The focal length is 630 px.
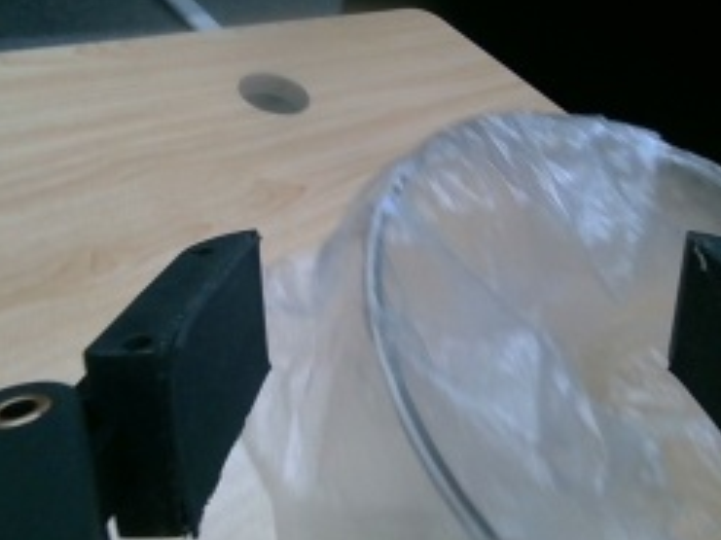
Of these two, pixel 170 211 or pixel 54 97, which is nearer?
pixel 170 211

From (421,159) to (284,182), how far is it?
235 mm

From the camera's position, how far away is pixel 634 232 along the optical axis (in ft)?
0.639

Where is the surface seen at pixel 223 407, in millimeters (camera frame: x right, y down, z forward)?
(-18, 18, 84)

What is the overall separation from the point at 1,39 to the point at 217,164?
1.365 m

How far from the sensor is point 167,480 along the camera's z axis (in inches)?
2.86

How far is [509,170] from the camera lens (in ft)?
0.582

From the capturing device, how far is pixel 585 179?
19.0 cm

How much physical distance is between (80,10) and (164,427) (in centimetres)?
182.1

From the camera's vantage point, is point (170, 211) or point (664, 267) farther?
point (170, 211)

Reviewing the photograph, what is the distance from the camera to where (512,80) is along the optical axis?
0.574 m

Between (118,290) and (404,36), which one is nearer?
(118,290)

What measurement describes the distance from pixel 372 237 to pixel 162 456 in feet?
0.198

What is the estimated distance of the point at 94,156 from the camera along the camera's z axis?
35.4 centimetres

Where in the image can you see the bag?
[547, 284]

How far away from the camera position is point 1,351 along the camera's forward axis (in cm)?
26.4

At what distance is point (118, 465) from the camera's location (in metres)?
0.071

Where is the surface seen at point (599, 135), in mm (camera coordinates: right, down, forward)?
(76, -42, 193)
